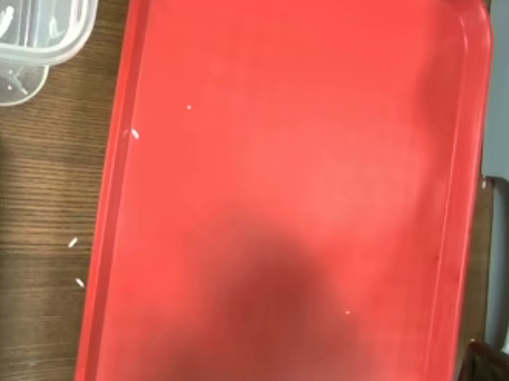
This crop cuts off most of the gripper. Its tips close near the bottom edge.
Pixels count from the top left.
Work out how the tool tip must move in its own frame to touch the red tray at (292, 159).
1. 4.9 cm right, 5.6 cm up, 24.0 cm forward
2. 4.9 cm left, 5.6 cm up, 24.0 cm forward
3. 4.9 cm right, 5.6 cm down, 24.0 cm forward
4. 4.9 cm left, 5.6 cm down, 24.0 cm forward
3
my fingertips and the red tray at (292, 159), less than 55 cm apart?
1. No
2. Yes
2
